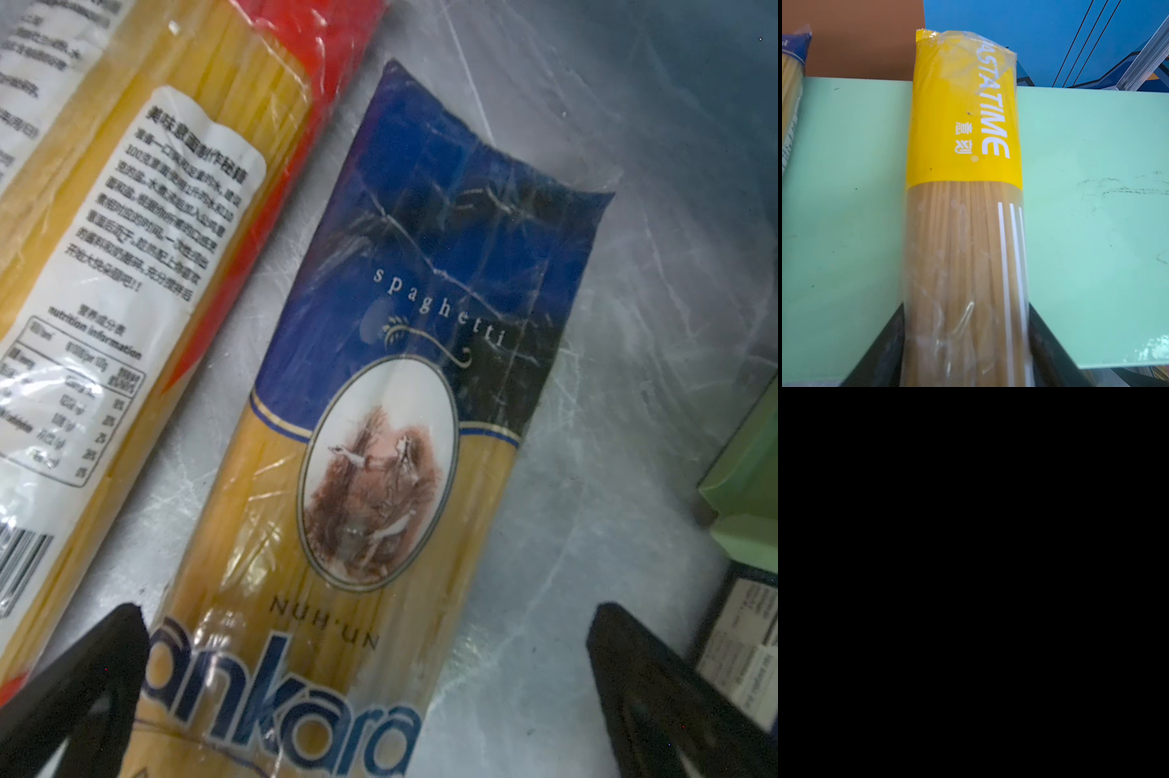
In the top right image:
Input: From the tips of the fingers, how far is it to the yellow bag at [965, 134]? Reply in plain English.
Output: I'd put it at 8.6 centimetres.
